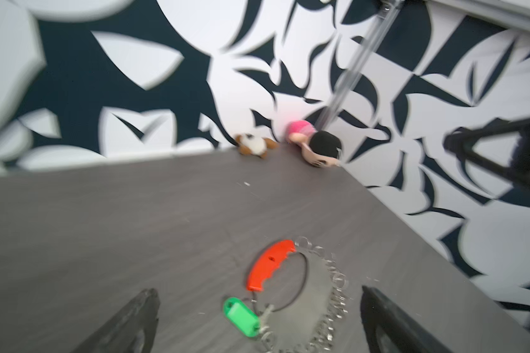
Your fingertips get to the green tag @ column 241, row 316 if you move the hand 1.8 centimetres left, 16.5 centimetres down and 10.0 centimetres forward.
